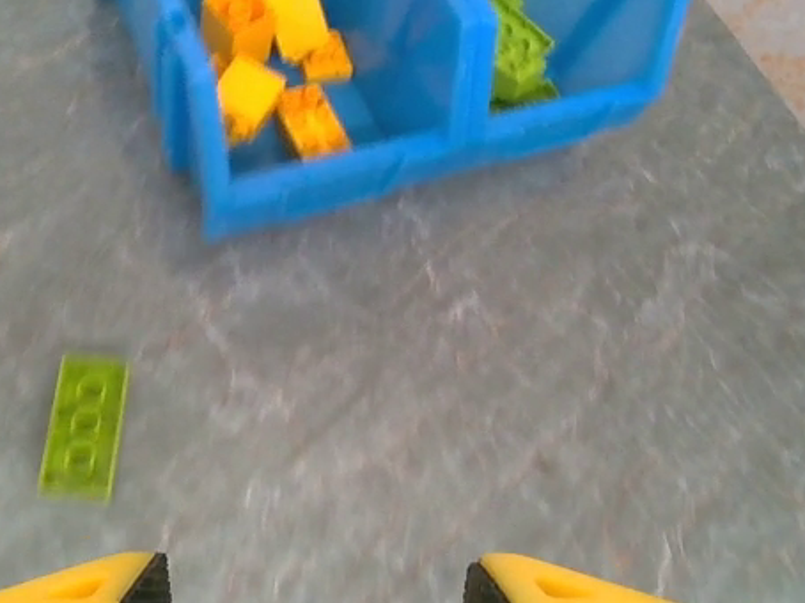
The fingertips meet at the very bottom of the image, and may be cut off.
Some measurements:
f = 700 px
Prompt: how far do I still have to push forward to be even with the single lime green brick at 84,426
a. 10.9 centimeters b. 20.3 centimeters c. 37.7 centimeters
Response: b

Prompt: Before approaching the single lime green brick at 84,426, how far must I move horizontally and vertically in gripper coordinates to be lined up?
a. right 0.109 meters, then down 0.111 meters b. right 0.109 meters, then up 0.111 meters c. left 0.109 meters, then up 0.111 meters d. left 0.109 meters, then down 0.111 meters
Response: d

